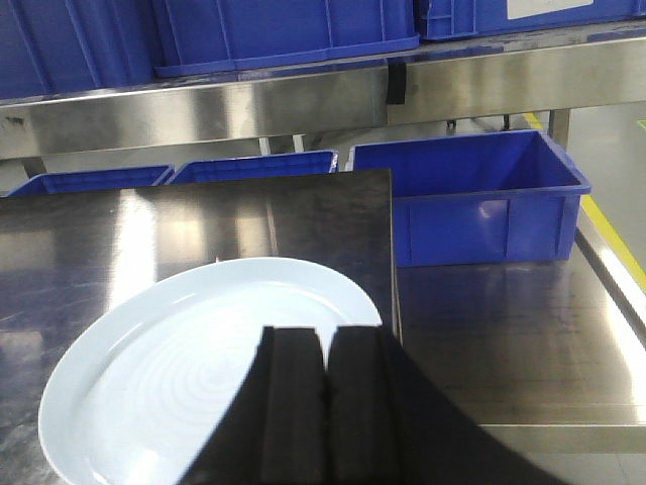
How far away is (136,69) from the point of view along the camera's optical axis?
553 mm

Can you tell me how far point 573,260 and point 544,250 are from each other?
0.06 metres

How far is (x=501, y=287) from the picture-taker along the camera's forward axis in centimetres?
98.5

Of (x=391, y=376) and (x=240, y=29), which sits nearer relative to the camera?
(x=391, y=376)

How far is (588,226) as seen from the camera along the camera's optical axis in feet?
3.60

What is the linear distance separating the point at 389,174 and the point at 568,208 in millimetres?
616

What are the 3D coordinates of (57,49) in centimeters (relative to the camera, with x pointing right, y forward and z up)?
(-26.5, 50.9, 17.6)

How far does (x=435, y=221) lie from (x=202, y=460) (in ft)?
3.21

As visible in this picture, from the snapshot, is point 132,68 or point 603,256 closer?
point 132,68

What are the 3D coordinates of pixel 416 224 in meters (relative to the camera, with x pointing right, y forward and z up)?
(0.192, 1.027, 0.002)

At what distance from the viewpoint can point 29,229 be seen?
0.49 meters

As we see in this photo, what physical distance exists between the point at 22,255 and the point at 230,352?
262mm

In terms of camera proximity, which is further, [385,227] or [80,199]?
[80,199]

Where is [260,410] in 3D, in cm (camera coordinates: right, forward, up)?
(-1.0, 8.6, -3.2)

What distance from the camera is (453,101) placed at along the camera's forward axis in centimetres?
47.9

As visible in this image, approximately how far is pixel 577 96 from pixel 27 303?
49.3cm

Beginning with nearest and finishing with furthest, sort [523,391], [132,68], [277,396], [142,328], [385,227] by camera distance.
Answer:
[277,396] → [142,328] → [385,227] → [132,68] → [523,391]

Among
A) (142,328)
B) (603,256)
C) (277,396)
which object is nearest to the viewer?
(277,396)

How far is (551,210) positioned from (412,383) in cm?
98.9

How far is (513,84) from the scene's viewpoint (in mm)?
465

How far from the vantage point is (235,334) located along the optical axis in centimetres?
31.0

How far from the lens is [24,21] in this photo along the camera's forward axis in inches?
19.71

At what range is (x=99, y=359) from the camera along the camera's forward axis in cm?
29.5
